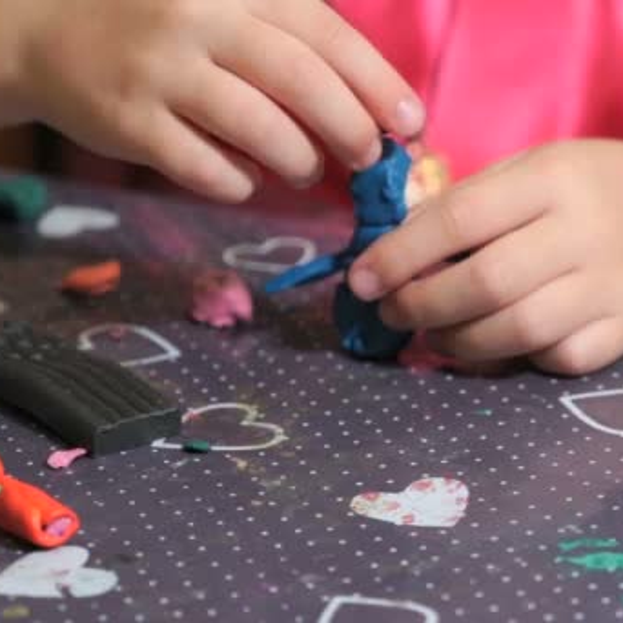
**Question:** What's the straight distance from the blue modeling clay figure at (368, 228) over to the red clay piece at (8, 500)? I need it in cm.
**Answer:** approx. 16.4 centimetres

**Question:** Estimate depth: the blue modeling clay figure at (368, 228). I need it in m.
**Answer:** approx. 0.701 metres

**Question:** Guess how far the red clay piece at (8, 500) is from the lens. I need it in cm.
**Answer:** approx. 57.7 centimetres

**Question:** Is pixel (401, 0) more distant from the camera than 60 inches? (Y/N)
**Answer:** N

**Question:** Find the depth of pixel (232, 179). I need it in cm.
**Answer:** approx. 69.9 centimetres

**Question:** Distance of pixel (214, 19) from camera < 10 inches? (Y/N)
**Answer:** N

